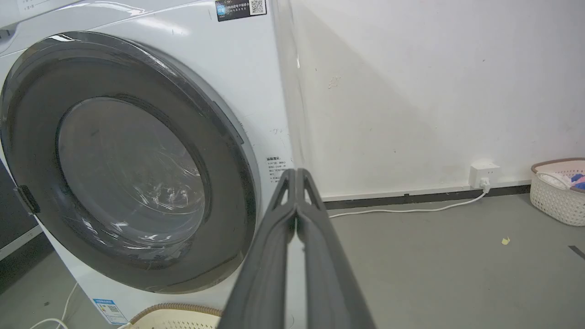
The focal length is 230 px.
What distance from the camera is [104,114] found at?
385 millimetres

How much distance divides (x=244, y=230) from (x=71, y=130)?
37.0 centimetres

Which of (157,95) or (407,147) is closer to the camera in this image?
(157,95)

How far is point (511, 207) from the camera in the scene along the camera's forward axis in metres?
0.848

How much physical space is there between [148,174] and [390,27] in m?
0.833

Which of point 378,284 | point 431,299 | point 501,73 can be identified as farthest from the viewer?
point 501,73

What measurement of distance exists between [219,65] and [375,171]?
0.791 meters

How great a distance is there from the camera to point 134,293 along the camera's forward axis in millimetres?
543

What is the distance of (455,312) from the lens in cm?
55.2

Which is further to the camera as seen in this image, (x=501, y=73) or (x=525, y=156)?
(x=525, y=156)

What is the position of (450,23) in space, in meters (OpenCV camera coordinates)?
(0.527, -0.457, 0.712)

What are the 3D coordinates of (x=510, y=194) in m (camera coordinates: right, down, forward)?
(0.937, 0.136, 0.915)

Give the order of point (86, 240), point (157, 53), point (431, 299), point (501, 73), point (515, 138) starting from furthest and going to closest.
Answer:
point (515, 138)
point (501, 73)
point (431, 299)
point (86, 240)
point (157, 53)

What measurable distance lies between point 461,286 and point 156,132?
85.7 cm

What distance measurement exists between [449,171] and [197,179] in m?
0.960

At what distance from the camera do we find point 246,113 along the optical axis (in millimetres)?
339

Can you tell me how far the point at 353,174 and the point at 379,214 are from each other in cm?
20.3

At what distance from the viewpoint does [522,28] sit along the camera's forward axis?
2.261ft

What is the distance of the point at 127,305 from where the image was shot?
56.9cm

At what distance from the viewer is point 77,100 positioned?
1.148 ft

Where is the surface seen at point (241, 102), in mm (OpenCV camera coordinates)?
(-73, -90, 333)

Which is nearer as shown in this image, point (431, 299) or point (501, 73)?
point (431, 299)

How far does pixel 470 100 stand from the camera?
2.613 ft
